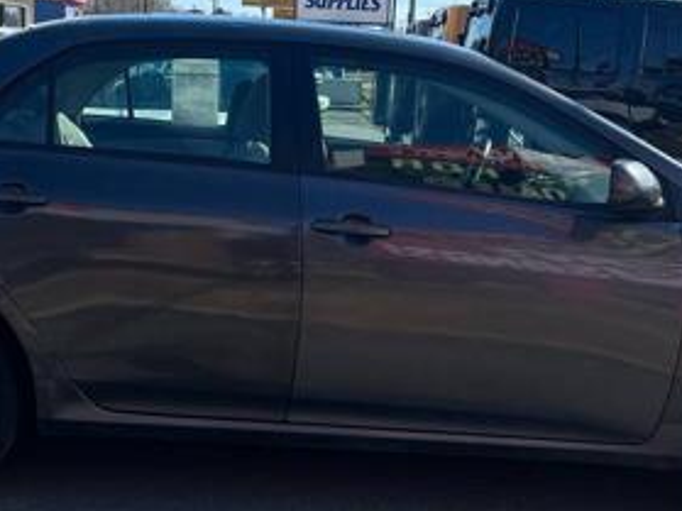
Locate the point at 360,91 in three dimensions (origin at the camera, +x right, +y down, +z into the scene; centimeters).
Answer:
(7, -57, 383)

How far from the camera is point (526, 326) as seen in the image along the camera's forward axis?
3.70 m

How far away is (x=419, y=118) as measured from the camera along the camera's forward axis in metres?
3.75

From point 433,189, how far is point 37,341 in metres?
1.42

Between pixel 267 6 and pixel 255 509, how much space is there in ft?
53.0

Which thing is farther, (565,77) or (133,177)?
(565,77)

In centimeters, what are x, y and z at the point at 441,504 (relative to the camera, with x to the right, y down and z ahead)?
(36, 89, 407)

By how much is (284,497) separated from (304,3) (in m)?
9.37

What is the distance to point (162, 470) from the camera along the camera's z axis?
426 cm

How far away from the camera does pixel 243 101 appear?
150 inches

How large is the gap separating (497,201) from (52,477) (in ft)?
6.31

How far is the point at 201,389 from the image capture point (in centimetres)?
378

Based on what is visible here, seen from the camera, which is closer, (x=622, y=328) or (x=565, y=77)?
(x=622, y=328)

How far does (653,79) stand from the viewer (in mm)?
8515

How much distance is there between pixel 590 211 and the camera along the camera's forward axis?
3.70m

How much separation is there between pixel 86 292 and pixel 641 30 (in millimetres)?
6011

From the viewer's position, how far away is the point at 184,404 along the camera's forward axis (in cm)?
380

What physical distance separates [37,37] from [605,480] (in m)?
2.70

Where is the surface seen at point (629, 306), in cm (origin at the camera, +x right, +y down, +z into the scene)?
(94, 17, 369)

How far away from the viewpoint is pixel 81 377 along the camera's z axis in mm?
3771
